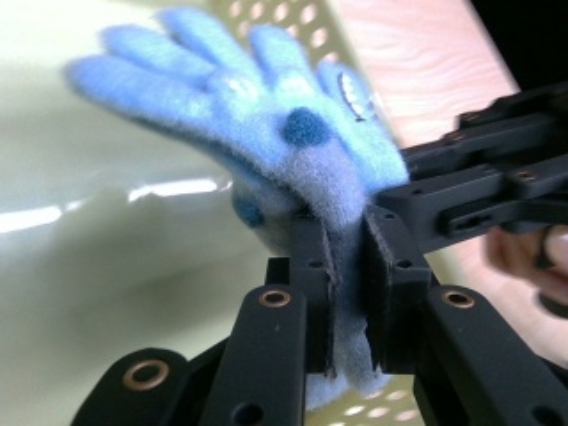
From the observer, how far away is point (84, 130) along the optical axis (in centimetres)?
18.9

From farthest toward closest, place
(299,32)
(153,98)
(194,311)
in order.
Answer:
(299,32)
(194,311)
(153,98)

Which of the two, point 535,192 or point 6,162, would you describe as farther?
point 6,162

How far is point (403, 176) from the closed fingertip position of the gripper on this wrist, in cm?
2.9

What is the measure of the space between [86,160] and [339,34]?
0.448 ft

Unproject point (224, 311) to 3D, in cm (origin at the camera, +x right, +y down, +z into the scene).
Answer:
(-2.9, 4.9, 19.6)

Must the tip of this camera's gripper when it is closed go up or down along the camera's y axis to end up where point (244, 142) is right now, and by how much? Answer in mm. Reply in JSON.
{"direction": "up", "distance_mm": 24}

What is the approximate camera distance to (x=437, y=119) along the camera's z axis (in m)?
0.397

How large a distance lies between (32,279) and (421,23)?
18.97 inches

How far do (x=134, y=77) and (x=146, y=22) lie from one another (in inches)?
6.74

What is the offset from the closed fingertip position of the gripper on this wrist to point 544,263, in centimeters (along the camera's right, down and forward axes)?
(8.7, 1.3, 3.4)

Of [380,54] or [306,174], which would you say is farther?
[380,54]

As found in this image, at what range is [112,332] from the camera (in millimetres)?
166

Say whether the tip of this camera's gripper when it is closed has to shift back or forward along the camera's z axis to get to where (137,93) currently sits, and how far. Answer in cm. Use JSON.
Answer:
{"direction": "back", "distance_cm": 2.7}

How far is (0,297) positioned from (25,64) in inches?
4.21

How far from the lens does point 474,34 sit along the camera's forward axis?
0.561 metres

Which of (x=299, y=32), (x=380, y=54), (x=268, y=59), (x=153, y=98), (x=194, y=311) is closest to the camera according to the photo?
(x=153, y=98)

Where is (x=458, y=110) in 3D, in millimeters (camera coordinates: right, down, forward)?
(204, -119, 436)

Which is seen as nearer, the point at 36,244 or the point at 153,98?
the point at 153,98

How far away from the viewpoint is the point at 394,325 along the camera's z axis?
0.070m

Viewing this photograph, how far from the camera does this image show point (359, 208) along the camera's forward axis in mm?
100

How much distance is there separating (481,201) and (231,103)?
0.086 meters

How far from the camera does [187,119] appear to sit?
0.088m

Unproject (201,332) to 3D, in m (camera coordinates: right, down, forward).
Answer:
(-0.039, 0.057, 0.186)

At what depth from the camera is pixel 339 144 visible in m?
0.100

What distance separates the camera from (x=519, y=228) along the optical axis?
0.126 meters

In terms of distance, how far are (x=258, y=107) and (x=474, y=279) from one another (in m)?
0.302
